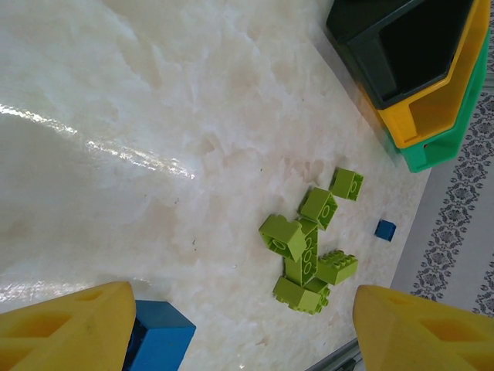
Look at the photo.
**Per the end effector's camera, does it need to go up or down to point at the black rectangular plastic bin at (x=397, y=45)?**
Up

**The black rectangular plastic bin at (x=397, y=45) left of the gripper? (yes/no)**
No

**Where does the orange-yellow bin at (x=424, y=115) sit laterally compared with the fingertips?**
23.9 cm to the right

**left or right of the gripper, the lime square brick at (x=283, y=237)?**
Right

